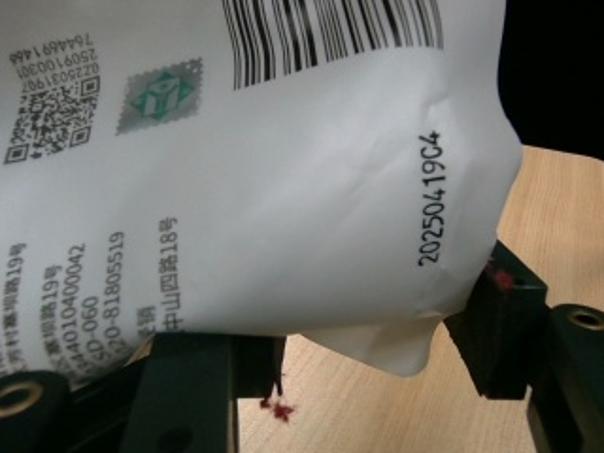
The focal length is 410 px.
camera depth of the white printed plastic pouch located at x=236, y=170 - 2.6 in
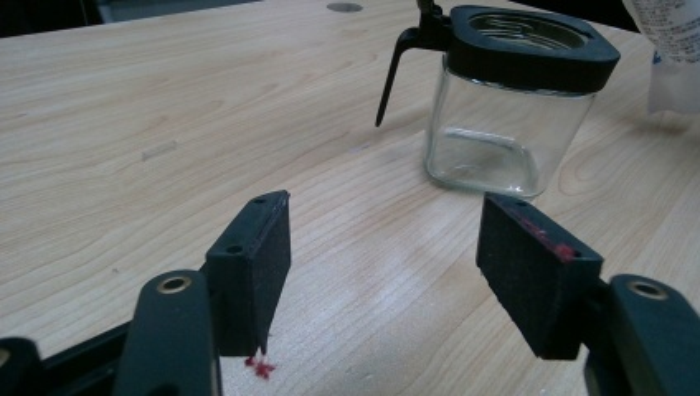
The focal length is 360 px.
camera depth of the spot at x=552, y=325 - 2.8 in
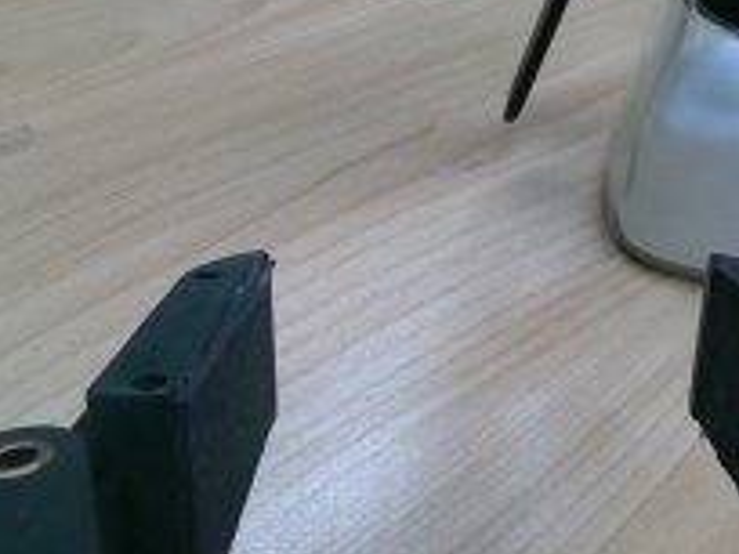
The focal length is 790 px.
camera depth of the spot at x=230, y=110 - 9.2 in
